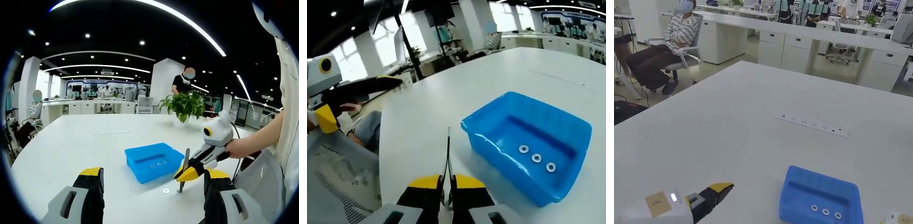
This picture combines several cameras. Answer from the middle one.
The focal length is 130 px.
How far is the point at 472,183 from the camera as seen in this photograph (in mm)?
86

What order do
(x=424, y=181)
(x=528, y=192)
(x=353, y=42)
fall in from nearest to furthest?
(x=424, y=181) < (x=528, y=192) < (x=353, y=42)

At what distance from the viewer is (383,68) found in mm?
3430

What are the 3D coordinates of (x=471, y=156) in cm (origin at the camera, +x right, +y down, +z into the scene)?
(2.5, 7.2, 19.3)

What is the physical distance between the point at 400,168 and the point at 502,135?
0.192 m

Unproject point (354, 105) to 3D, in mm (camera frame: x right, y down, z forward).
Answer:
(-203, -13, 194)

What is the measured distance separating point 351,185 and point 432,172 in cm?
15.2

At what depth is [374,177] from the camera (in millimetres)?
193

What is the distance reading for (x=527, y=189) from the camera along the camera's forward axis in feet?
0.356

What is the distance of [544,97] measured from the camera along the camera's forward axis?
0.267 meters

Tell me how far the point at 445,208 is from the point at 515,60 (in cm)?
70.1

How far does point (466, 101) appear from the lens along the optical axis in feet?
1.155

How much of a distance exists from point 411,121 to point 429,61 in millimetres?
1903

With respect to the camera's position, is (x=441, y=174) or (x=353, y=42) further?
(x=353, y=42)

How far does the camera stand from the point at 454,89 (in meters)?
0.445

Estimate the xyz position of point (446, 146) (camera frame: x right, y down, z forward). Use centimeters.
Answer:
(-1.7, 6.4, 22.6)

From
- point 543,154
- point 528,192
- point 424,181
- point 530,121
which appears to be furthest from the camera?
point 530,121

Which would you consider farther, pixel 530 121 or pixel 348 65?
pixel 348 65

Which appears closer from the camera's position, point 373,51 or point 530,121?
point 530,121

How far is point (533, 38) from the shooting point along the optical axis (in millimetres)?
2523

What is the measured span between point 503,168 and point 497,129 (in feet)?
0.299

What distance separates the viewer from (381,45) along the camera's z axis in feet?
10.264

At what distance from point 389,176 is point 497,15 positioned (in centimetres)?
564.3
